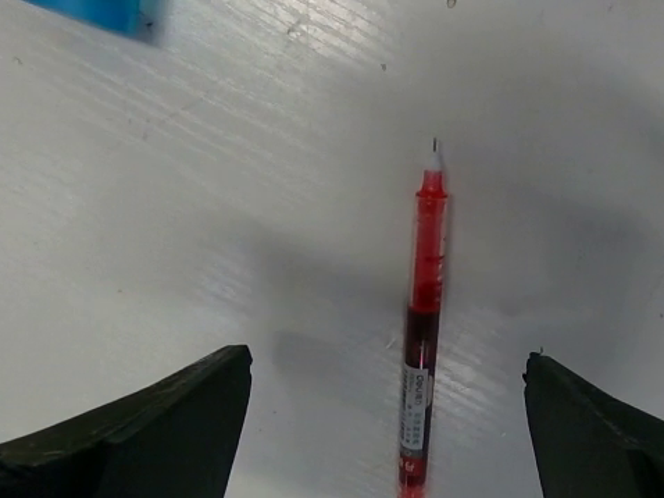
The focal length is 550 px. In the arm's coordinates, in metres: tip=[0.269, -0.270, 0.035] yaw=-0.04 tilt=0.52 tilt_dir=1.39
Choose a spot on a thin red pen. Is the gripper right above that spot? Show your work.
Thin red pen: pixel (421, 340)
Going straight down, the gripper lands at: (381, 333)
Gap right in the image ~ 0.012 m
Gap up in the image ~ 0.000 m
Image right, in the arm's axes = (cos(yaw), sin(yaw)) = (cos(-0.04), sin(-0.04)) = (0.999, -0.040)
Image up, in the arm's axes = (-sin(yaw), cos(yaw)) = (0.040, 0.999)
Move = gap right * image right + gap up * image up = 0.012 * (0.999, -0.040) + 0.000 * (0.040, 0.999) = (0.012, 0.000) m
New position = tip + move = (0.269, -0.270) + (0.012, 0.000) = (0.281, -0.270) m
Length of the move = sqrt(0.012**2 + 0.000**2) = 0.012 m
Lined up (within 0.02 m)? 0.012 < 0.02, so yes
